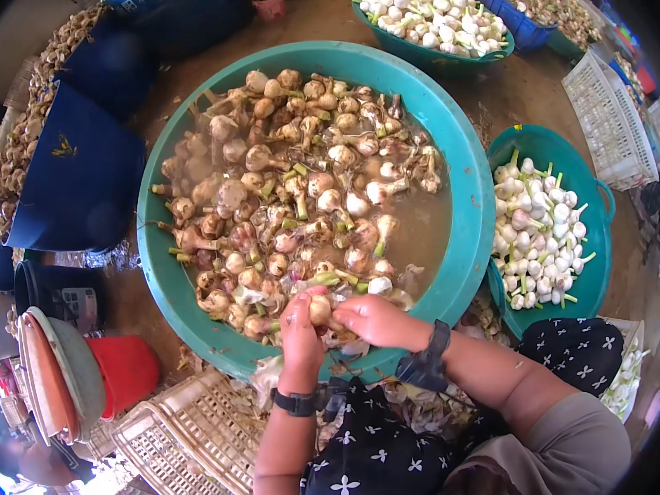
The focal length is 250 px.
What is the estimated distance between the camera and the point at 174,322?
0.425 meters

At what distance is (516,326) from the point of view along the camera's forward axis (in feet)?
1.342

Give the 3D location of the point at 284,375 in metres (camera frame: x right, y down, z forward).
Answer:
(-0.060, 0.176, 0.311)

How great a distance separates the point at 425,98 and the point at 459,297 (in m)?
0.409

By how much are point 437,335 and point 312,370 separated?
0.173 m

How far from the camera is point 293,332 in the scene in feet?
1.030

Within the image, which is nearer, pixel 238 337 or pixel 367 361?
pixel 367 361

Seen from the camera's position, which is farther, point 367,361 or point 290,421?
point 367,361

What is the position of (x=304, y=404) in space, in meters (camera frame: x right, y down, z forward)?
(-0.030, 0.210, 0.291)

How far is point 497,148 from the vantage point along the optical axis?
46.5 centimetres

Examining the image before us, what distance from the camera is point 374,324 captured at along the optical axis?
0.311m

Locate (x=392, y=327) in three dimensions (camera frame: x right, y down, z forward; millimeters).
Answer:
(80, 100, 302)

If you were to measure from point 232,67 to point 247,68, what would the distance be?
0.038 m

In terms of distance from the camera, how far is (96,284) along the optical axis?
0.677 metres

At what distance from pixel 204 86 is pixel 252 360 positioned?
0.627 meters

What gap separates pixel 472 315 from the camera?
0.518 meters

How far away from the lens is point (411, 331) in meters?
0.294

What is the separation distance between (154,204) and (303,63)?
49.0 centimetres

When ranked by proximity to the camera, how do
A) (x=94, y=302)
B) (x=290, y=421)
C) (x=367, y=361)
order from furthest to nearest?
(x=94, y=302) → (x=367, y=361) → (x=290, y=421)

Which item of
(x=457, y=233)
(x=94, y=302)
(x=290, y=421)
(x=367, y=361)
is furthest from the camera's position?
(x=94, y=302)

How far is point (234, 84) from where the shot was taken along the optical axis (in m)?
0.515

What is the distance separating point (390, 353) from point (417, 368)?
144 mm
